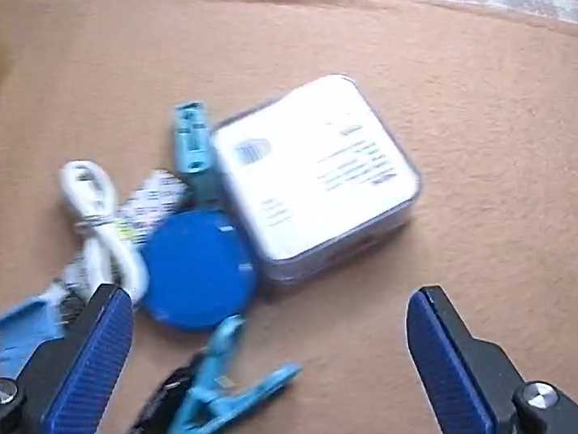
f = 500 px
In the robot's view, is the blue disc wider than 0.03 meters? Yes or no?
=> Yes.
In the image, to move the blue disc to the light blue clip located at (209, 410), is the direction down or up?
=> Down.
Give the horizontal direction the blue disc has to move in to be centred in the image.
=> Right.
